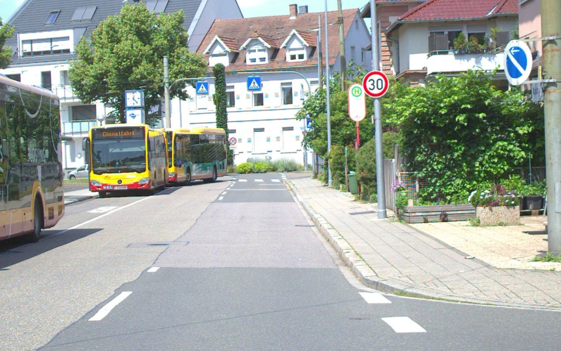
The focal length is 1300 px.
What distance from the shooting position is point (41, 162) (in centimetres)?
2587

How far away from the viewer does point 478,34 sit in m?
60.2

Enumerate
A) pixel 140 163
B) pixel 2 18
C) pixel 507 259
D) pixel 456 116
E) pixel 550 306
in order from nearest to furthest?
pixel 550 306, pixel 507 259, pixel 456 116, pixel 140 163, pixel 2 18

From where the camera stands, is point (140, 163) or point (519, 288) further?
point (140, 163)

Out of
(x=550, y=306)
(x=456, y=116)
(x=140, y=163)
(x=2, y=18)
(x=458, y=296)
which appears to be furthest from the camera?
(x=2, y=18)

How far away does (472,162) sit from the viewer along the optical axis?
28264 millimetres

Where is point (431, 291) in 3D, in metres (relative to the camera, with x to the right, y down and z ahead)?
(1.71, 1.31, 14.75)

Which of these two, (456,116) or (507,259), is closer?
(507,259)

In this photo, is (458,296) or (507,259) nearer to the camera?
(458,296)

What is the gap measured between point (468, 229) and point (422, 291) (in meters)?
9.38

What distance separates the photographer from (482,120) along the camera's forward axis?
2812cm

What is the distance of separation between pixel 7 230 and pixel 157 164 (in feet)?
104

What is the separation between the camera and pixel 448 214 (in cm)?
2720

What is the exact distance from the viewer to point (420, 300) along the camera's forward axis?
14529 mm

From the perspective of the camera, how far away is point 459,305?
13972mm

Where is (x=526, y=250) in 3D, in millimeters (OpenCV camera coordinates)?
(3623, 1098, 19177)

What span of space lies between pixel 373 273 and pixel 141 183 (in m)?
37.6

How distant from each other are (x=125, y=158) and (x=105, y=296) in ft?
138

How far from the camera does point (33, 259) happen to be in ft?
69.2

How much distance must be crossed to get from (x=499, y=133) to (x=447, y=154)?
1185mm

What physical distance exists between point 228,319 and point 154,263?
24.7 feet

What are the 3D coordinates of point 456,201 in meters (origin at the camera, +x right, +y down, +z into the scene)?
(3.75, 0.55, 27.81)

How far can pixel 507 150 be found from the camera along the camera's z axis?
2818 cm
